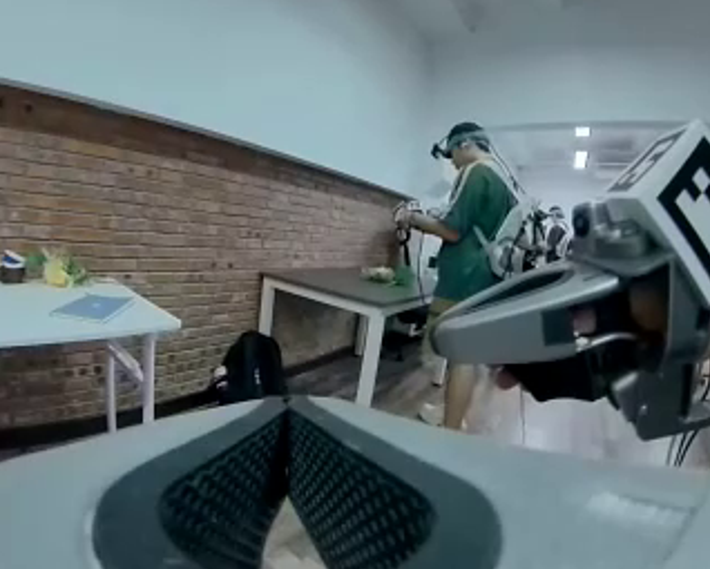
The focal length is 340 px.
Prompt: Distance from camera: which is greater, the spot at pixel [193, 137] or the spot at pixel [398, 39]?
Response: spot at pixel [398, 39]

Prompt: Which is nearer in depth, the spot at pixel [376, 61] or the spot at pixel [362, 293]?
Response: spot at pixel [362, 293]

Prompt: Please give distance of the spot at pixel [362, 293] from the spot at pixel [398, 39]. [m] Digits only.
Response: 2.39

